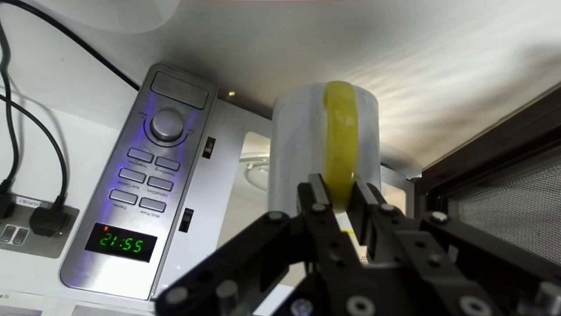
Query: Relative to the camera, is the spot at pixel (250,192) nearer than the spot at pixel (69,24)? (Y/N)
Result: N
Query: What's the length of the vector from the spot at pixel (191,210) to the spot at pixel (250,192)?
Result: approx. 299 millimetres
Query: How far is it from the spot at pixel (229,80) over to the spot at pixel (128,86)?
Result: approx. 160 millimetres
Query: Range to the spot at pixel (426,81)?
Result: approx. 309 millimetres
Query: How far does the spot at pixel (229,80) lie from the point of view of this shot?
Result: approx. 372 millimetres
